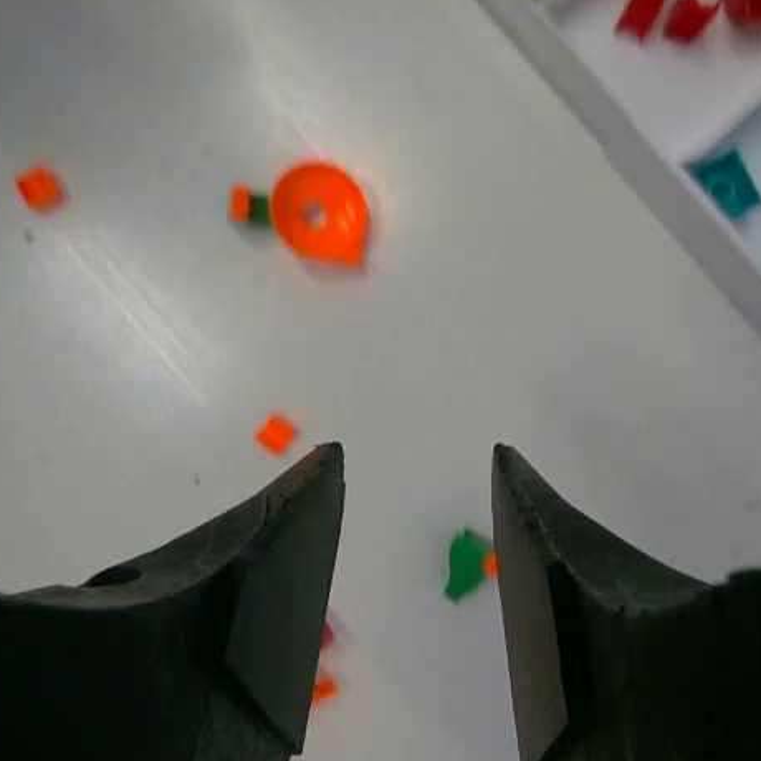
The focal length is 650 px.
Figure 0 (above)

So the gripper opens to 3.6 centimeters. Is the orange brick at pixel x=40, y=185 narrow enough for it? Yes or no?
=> Yes
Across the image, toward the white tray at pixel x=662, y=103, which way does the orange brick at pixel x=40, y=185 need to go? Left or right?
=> right
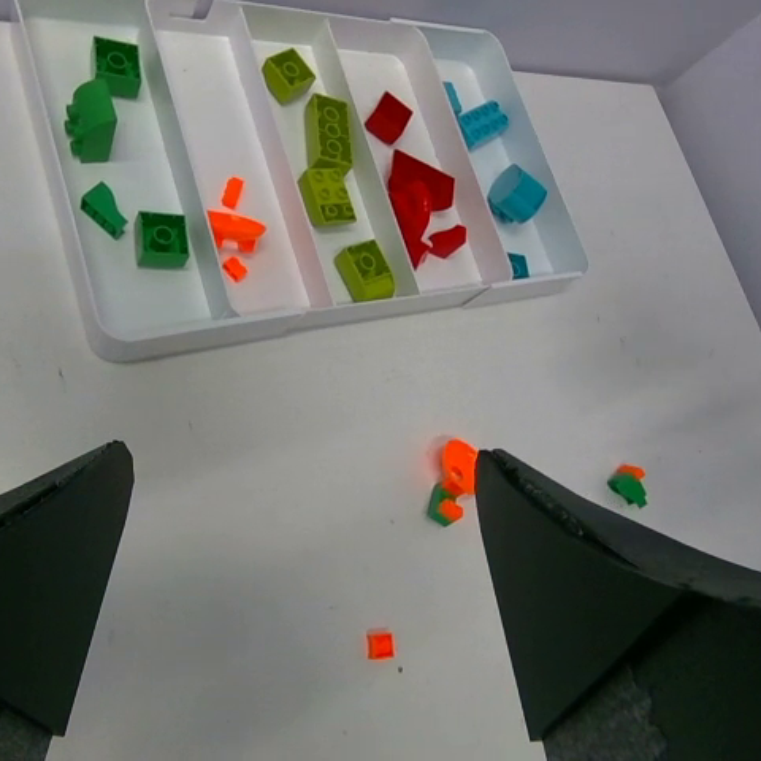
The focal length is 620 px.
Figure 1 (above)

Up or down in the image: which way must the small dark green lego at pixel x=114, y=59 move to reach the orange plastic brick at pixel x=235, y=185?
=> down
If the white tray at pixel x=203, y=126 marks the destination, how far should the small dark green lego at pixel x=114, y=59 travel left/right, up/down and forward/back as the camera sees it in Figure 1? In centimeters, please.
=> right: 5.7, down: 3.4, forward: 3.6
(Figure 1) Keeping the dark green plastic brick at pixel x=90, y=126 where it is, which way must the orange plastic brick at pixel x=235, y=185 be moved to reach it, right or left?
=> left
